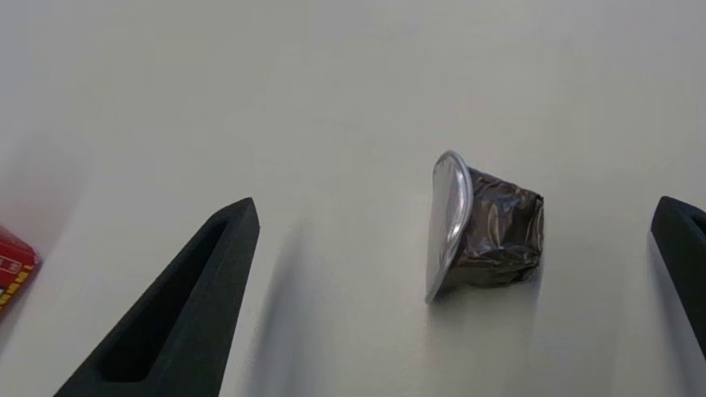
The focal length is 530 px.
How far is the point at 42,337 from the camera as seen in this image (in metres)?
0.159

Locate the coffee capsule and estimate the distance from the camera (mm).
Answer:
(484,231), 118 mm

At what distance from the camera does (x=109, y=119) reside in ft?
0.617

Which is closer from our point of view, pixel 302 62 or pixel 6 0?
pixel 302 62

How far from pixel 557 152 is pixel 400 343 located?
0.069 m

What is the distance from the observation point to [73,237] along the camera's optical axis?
0.562 feet

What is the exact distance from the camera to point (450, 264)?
0.116 metres

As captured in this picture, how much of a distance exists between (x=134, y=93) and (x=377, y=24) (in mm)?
85

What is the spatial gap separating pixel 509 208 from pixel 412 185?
0.036 metres

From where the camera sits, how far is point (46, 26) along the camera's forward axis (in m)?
0.214

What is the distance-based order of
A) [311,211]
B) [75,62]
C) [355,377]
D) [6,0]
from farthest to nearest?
[6,0] > [75,62] > [311,211] > [355,377]

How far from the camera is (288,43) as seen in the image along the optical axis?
183 mm

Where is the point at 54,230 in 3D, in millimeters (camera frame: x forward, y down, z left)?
(174, 10, 91)

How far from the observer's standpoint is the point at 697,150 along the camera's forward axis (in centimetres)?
13.3

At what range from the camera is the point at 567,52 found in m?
0.155

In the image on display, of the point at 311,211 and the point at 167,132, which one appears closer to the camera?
the point at 311,211

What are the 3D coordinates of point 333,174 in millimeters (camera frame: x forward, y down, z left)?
(158, -7, 5)

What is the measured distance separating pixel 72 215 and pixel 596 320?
0.158 m
